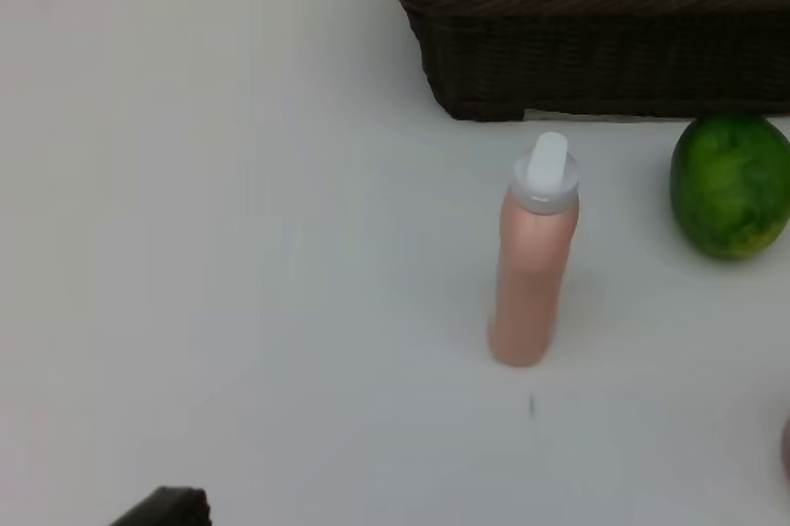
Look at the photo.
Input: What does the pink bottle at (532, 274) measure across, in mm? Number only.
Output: 29
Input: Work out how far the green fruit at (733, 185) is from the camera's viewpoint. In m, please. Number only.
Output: 0.442
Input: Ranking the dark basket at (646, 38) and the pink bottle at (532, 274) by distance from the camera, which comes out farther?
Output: dark basket
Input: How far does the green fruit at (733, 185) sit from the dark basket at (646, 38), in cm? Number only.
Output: 9.8
